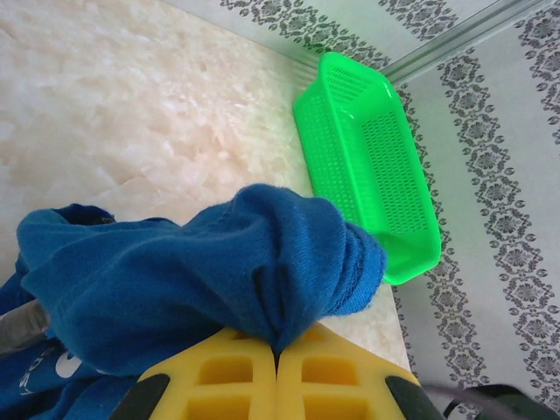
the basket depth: 712 millimeters
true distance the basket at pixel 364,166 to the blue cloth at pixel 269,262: 673 millimeters
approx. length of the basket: 372 millimeters
